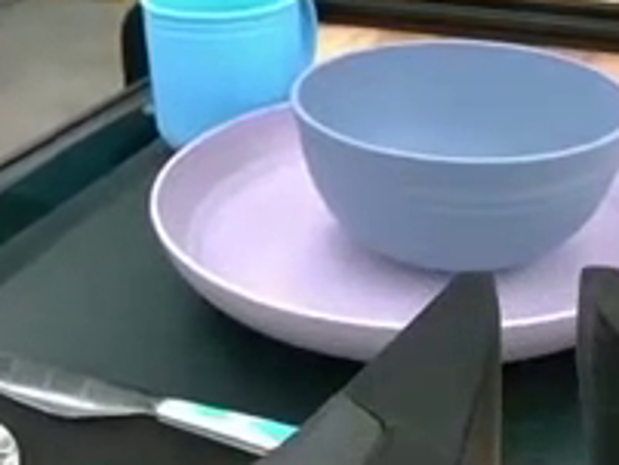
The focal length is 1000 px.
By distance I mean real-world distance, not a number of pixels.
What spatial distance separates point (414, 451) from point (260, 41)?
485 millimetres

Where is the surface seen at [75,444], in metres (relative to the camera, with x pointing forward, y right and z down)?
(0.358, -0.077, 0.071)

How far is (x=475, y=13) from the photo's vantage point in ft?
2.501

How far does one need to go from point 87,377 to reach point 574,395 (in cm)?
18.6

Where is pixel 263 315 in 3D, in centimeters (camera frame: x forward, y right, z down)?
(37.6, -1.5, 3.0)

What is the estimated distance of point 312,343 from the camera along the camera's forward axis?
375mm

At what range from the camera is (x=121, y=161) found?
59.2 centimetres

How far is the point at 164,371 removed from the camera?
407 mm

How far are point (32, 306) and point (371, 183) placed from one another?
16.7 centimetres

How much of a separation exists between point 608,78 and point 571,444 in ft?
0.587

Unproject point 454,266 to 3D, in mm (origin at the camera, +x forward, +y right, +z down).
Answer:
(406, 60, 14)

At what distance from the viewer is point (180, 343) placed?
42.1 centimetres

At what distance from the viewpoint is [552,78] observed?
1.531 ft

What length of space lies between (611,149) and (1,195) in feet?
0.998

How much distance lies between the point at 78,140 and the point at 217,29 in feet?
0.347

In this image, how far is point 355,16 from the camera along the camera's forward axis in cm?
79.1

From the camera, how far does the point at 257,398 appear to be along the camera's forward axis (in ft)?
1.263

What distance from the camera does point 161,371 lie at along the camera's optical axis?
0.407m
